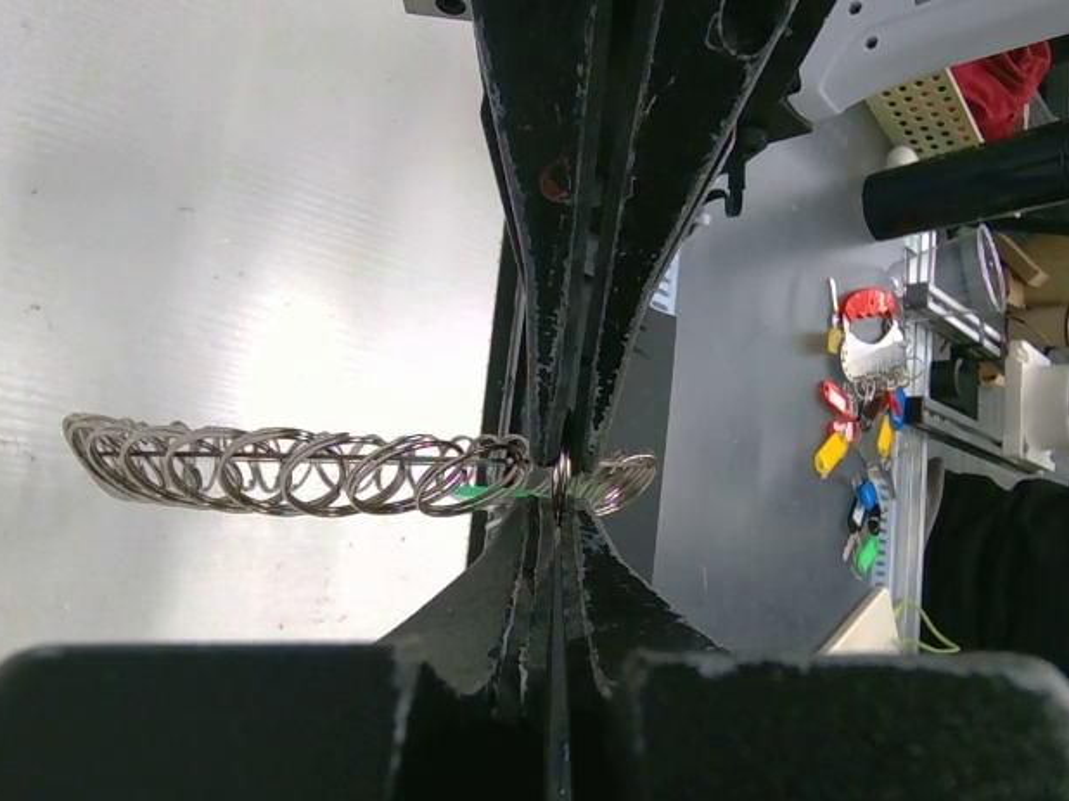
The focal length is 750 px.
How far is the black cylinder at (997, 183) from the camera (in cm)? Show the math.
Physical size ~ 6.5 cm
Edges: (986, 143), (1006, 213)
Apparent size = sqrt((1006 - 986)**2 + (213 - 143)**2) = 73 px
Distance = focal length * physical size / apparent size = 750 * 6.5 / 73 = 66.8 cm
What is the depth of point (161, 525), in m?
0.311
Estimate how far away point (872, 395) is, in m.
0.738
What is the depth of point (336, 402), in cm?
36.5
